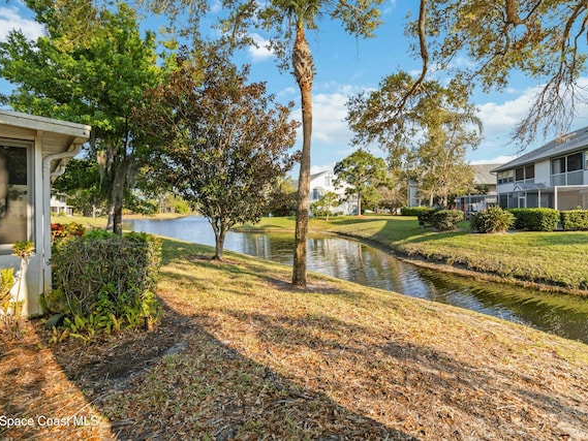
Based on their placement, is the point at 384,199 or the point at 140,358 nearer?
the point at 140,358

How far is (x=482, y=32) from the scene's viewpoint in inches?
278

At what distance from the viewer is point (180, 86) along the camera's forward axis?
862 cm

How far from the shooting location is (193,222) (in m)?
49.5

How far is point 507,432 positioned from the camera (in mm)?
2559

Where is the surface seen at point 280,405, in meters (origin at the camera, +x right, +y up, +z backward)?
(-0.12, -1.63, -2.73)

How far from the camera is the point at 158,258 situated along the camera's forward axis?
450 centimetres

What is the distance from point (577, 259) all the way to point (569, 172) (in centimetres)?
1373

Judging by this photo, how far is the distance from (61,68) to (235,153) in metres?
7.45

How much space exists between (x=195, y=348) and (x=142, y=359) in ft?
1.93

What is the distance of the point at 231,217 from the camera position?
9.76 metres

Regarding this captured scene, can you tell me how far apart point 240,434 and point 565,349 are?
5318 millimetres

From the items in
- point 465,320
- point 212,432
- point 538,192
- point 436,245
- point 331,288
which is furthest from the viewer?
point 538,192

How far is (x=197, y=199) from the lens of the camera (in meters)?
9.58

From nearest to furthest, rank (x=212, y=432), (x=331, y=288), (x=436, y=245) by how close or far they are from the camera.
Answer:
(x=212, y=432), (x=331, y=288), (x=436, y=245)

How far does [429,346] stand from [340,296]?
2.67 m

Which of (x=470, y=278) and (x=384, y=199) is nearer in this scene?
(x=470, y=278)

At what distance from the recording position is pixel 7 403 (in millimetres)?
2622

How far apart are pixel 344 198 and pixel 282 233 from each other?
17955 mm

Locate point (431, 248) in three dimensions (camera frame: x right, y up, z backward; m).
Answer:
(6.87, -1.39, -15.67)

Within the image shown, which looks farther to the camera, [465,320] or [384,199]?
[384,199]

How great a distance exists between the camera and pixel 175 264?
9550mm

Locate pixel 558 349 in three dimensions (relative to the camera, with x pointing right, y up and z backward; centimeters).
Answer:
(406, -198, -485)
